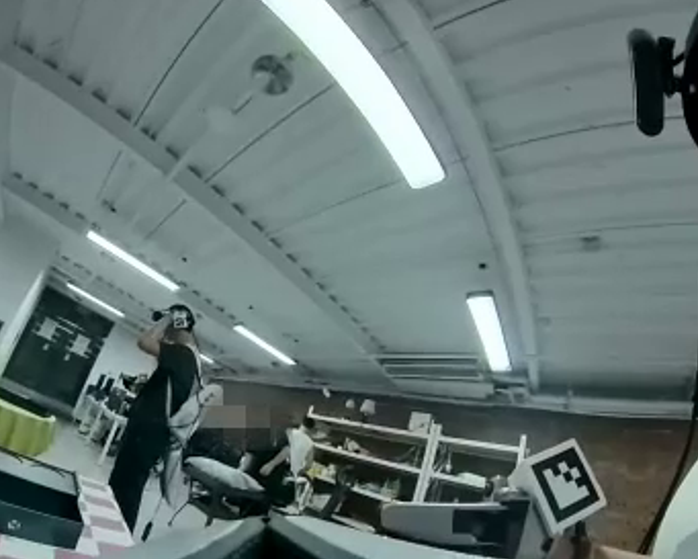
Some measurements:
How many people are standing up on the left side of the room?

One person

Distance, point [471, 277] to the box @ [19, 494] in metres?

3.05

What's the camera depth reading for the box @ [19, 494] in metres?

0.26

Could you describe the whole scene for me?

This is a large indoor room seen from a low, tilted angle, with a pale ceiling and long bright light fixtures taking up much of the view. Someone in dark clothes has their arms raised to their head, while white shelves holding assorted items are along a brownish wall. A panel with a black-and-white square pattern is at the lower right.

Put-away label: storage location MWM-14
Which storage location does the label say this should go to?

MWM-14

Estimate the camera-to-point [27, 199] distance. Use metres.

2.61

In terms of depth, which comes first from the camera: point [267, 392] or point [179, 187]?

point [179, 187]

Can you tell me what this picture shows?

It shows a tilted, wide-angle view of an indoor workspace with people, shelves and a ceiling with bright lights.

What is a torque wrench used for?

It is used to tighten bolts or nuts to a specific torque.

